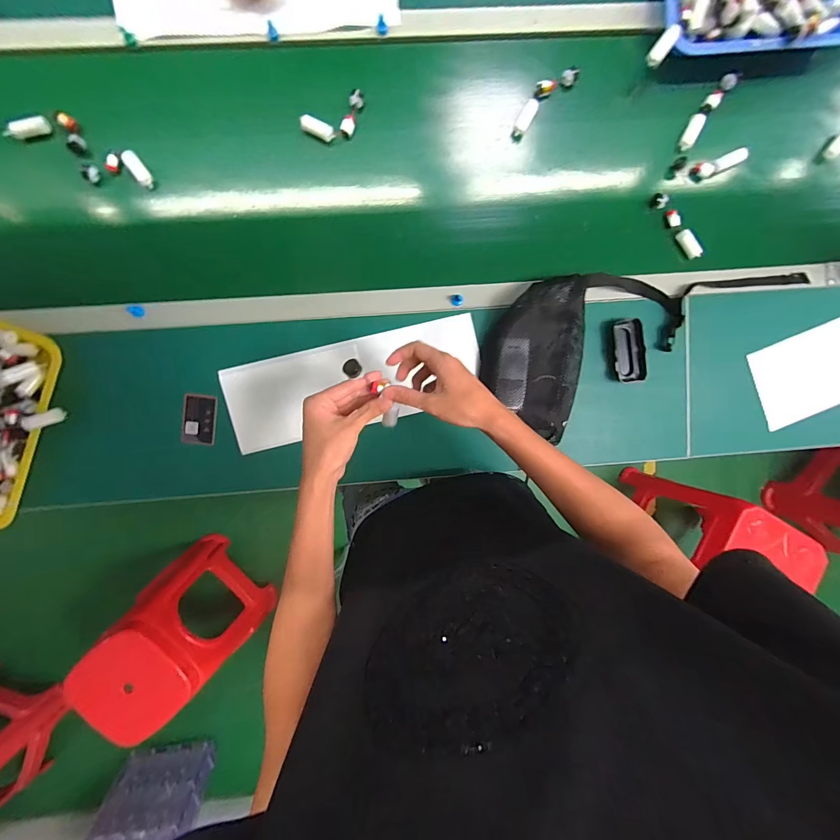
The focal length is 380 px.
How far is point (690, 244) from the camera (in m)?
0.660
